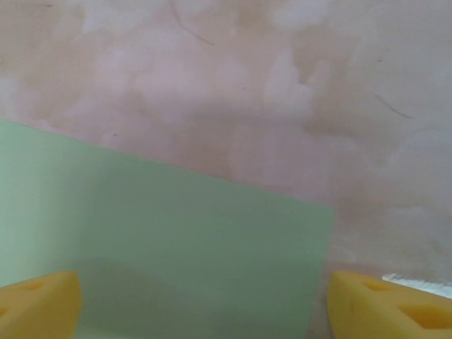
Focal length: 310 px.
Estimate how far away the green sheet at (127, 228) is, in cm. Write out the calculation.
Physical size ≈ 5.8 cm
Edge pixels: (102, 331), (144, 159)
Size in the image = √((144 - 102)² + (331 - 159)²) = 177 px
Depth = focal length × physical size / size in the image = 310 × 5.8 / 177 = 10.2 cm
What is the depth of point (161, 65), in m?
0.110
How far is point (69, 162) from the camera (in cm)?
10.8
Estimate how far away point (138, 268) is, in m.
0.101
